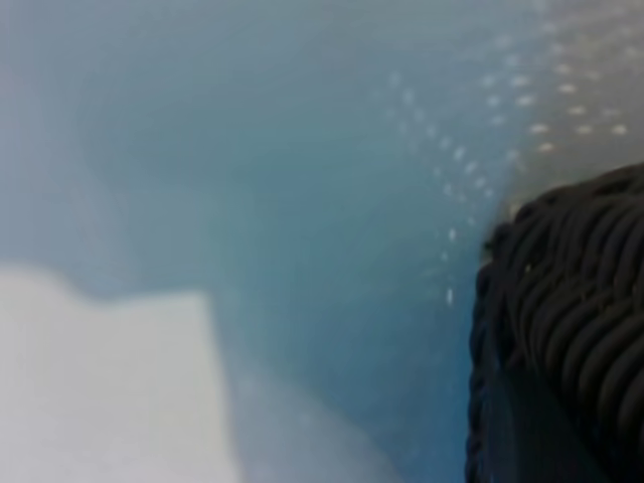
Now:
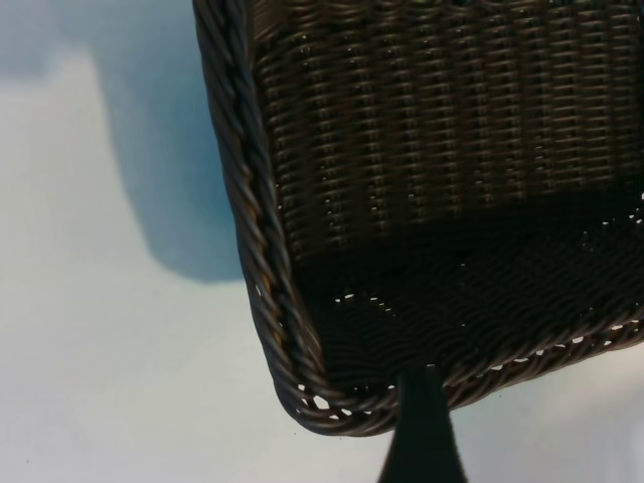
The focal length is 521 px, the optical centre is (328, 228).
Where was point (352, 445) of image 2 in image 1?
out of view
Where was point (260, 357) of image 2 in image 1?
out of view
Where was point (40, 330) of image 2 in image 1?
out of view
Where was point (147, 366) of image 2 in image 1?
out of view
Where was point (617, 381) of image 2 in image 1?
out of view
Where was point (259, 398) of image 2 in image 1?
out of view
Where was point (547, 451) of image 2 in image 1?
out of view
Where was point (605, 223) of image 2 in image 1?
out of view
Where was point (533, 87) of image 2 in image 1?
out of view
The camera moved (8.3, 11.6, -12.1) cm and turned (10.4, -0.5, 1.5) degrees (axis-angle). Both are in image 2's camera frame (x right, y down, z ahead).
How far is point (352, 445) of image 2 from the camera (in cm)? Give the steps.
Match in image 1: out of view, so can't triangulate
Depth by eye ≈ 33.4 cm
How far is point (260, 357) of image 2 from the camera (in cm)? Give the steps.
Match in image 1: out of view, so can't triangulate
Depth by eye ≈ 29.8 cm
